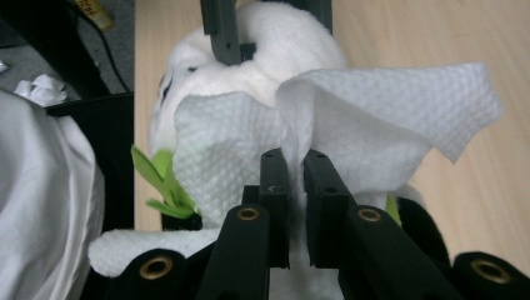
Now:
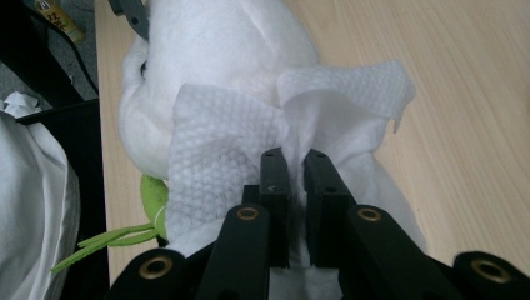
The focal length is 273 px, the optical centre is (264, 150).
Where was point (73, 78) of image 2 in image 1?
[98, 64]
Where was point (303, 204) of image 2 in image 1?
moved
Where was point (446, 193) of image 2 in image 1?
[501, 241]
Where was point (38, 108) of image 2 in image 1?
[63, 92]
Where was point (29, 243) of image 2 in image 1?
[53, 244]
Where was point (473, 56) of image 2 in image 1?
out of view
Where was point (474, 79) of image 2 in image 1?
out of view
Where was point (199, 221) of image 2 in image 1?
hidden
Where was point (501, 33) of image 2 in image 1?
out of view
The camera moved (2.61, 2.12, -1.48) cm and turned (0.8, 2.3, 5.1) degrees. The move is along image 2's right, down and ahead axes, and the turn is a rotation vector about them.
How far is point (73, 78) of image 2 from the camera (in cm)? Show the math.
In image 1: (98, 64)
Lens distortion: small
Corrected for the turn = (98, 64) rotated by (-0.8, -2.3, -5.1) degrees = (76, 82)
Shift in y = 82 - 78 = 4 px, too small to triangulate
Estimated depth ~ 102.6 cm
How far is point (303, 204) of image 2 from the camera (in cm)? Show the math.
In image 1: it moved, so can't triangulate
Estimated depth ~ 9.3 cm
